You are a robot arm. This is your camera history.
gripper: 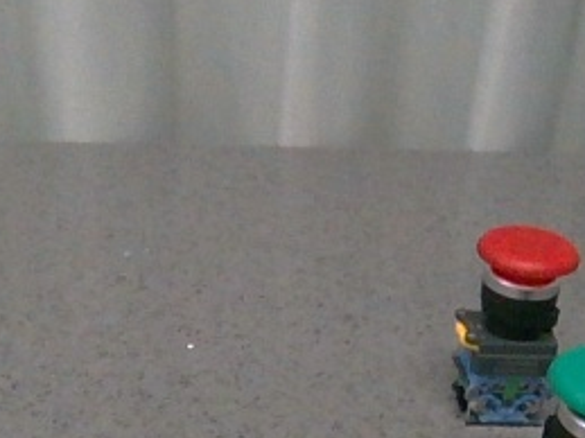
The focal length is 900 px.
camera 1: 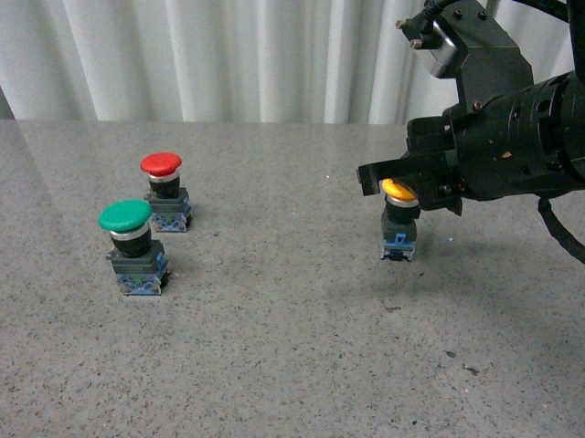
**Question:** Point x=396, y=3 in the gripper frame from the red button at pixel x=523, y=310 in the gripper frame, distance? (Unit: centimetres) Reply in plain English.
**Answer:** Point x=396, y=3 in the gripper frame and the red button at pixel x=523, y=310 in the gripper frame are 36.4 centimetres apart.

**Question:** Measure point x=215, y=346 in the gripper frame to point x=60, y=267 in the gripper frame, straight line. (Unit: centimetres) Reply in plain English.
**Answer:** From point x=215, y=346 in the gripper frame to point x=60, y=267 in the gripper frame it is 11.8 centimetres.

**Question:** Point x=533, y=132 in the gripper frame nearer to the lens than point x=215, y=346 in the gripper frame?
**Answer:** No.

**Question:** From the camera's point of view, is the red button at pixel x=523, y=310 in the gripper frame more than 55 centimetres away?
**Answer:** No.

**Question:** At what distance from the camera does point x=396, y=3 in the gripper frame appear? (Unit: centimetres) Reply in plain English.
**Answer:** Measured from the camera, point x=396, y=3 in the gripper frame is 66.3 centimetres away.

